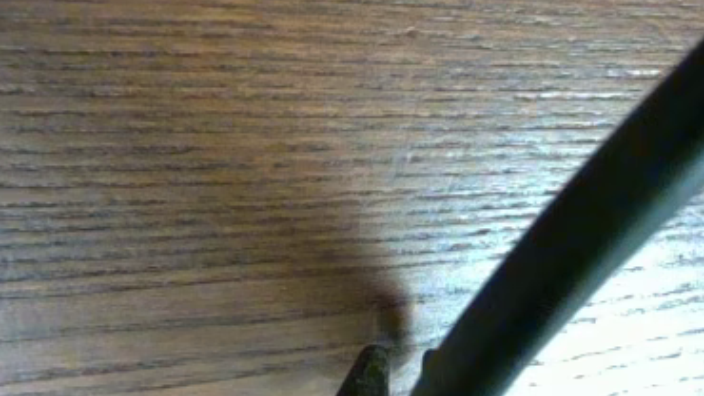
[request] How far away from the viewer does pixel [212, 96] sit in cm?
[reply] Approximately 8.1 cm.
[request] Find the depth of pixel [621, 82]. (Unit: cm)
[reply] Approximately 8.9 cm.
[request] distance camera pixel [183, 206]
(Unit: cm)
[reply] Approximately 8.6 cm.
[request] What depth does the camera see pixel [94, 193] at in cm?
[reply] Approximately 8.3 cm.
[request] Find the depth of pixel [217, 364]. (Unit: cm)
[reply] Approximately 9.8 cm.
